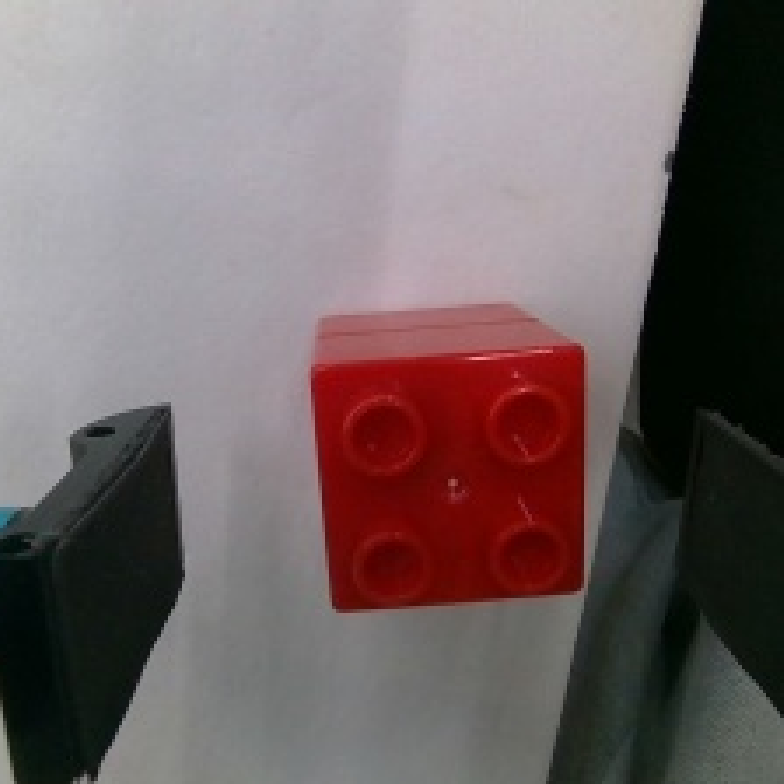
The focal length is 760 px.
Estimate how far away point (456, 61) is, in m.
0.11
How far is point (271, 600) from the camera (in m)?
0.14
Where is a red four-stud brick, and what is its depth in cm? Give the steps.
Pixel: (449, 460)
Endpoints: (320, 465), (582, 446)
Span in the image = sqrt((582 - 320)**2 + (465 - 446)**2) = 263 px
Real span ~ 3.0 cm
Distance from the camera = focal length * real span / span in the image = 760 * 3.0 / 263 = 8.7 cm
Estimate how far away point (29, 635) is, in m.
0.07
